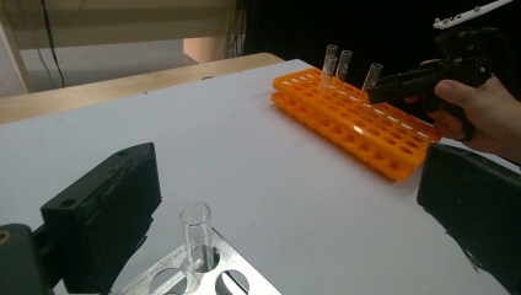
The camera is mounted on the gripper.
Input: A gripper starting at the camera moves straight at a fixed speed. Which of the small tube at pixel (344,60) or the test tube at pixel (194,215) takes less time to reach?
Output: The test tube.
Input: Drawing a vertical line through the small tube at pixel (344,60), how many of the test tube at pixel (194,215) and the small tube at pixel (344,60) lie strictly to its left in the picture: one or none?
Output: One.
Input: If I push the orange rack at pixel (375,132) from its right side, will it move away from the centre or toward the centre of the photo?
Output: Toward the centre.
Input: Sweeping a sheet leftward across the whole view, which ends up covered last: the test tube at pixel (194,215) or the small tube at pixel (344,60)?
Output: The test tube.
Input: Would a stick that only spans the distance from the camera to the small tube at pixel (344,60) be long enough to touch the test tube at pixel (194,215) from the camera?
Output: Yes.
